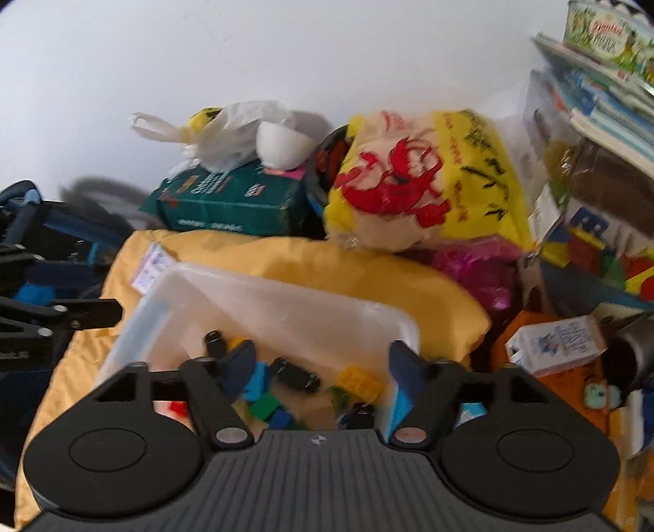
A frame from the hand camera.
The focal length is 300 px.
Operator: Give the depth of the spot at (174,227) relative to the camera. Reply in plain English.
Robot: 0.520 m or so.
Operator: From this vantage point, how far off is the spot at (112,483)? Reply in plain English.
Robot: 0.034 m or so.
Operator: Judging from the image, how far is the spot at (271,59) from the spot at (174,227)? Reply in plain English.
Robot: I get 0.351 m.
